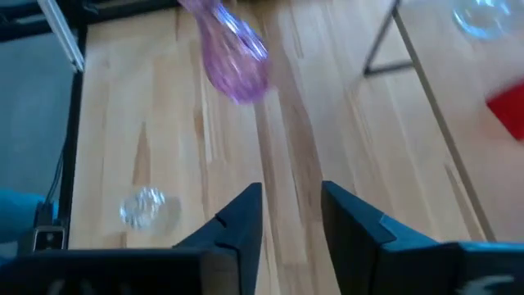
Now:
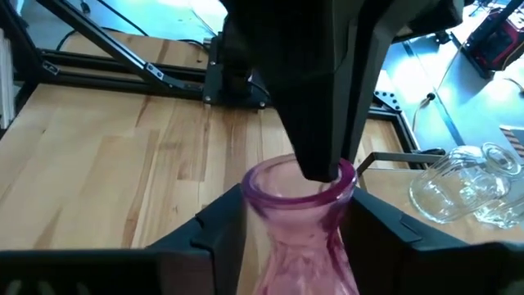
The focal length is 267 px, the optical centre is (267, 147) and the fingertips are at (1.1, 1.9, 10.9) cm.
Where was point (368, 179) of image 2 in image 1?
[406, 18]
